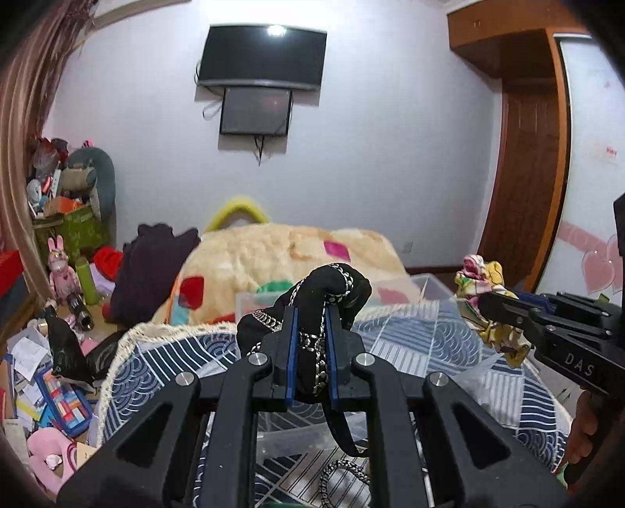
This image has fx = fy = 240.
Estimate the distance from the camera to the surface at (431,209). (in centimeters) Roughly is fine. Write numbers in words. One hundred seventy-five centimetres
camera to the surface at (399,245) distance pls
(in centimeters) Roughly is fine. Write numbers in words. One hundred eighty-two centimetres
When you look at this picture and think about how far things are from the camera, which would you say is nearer, the surface at (437,300) or the surface at (144,85)? The surface at (437,300)
how far between the surface at (492,172) and the surface at (399,245)
(in centimeters) Roughly is fine. Write numbers in words. One hundred twenty-two centimetres
How far away does the surface at (388,370) sit from the point where this was shot? (in centimeters) Roughly is fine. Write numbers in words. Seven centimetres
Distance of the surface at (373,173) from the lens? (in centimeters) Roughly is fine. Write numbers in words. One hundred fifty-three centimetres
What depth does the camera see the surface at (492,172) at? (in centimeters) Roughly is fine. Write numbers in words. One hundred seventy centimetres
Determine the distance from the surface at (144,85) to the surface at (431,209). (in centimeters) Roughly is fine. Write numbers in words. Two hundred twenty-seven centimetres
